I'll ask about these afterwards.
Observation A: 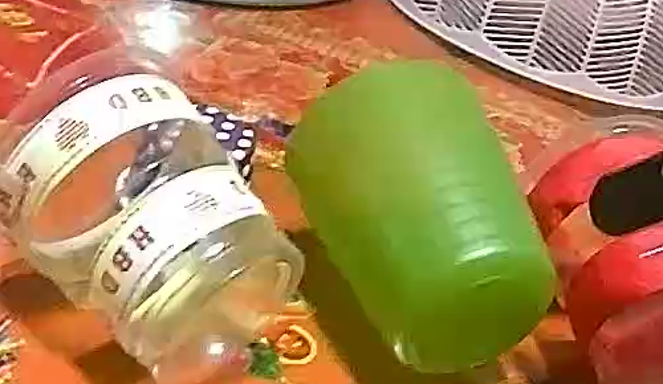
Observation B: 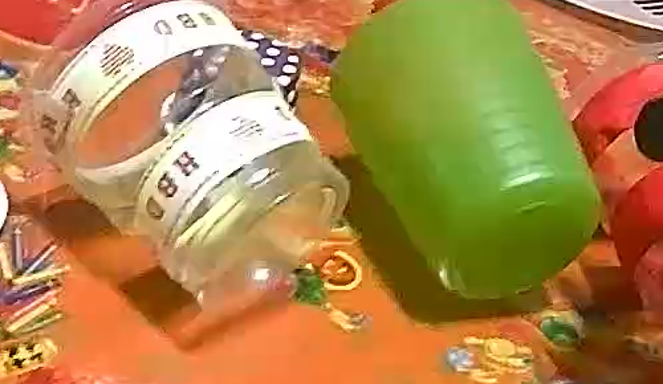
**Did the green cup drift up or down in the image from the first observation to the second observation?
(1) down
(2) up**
2

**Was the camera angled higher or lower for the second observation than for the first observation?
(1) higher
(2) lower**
2

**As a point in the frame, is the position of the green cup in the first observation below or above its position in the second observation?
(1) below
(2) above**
1

